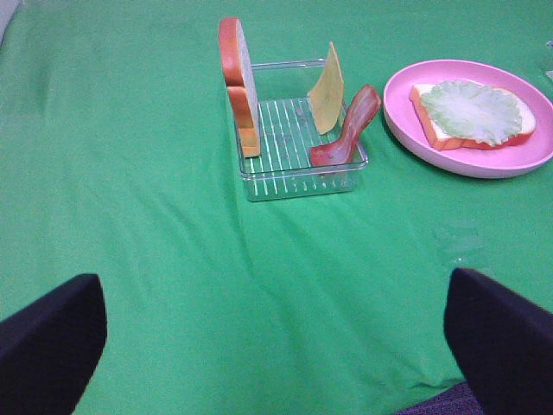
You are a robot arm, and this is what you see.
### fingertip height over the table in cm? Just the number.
25.2

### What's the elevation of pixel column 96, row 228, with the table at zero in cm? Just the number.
0.0

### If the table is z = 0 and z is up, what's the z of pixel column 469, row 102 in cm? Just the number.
3.1

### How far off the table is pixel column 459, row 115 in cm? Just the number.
3.1

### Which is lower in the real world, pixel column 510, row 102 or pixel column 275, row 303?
pixel column 275, row 303

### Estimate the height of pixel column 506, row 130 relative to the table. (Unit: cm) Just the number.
2.9

